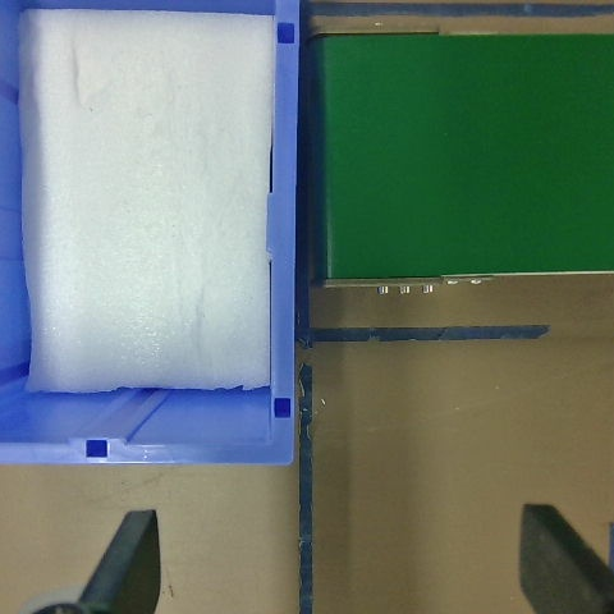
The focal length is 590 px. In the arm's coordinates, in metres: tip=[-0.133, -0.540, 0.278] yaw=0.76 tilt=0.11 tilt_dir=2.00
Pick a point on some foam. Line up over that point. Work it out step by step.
Foam: pixel (147, 105)
Where the gripper would land: (295, 383)
Error right in the picture ≈ -0.098 m
Error up in the picture ≈ 0.196 m
Picture right, in the arm's axes = (cos(yaw), sin(yaw)) = (cos(0.76), sin(0.76)) = (0.725, 0.689)
Picture up, in the arm's axes = (-sin(yaw), cos(yaw)) = (-0.689, 0.725)
Move = error right · picture right + error up · picture up = -0.098 · (0.725, 0.689) + 0.196 · (-0.689, 0.725) = (-0.206, 0.075) m
Target = tip + move = (-0.133, -0.540) + (-0.206, 0.075) = (-0.339, -0.465) m
Distance to move = √((-0.206)² + 0.075²) = 0.219 m
Already lined up (within 0.02 m)? 0.219 ≥ 0.02, so no
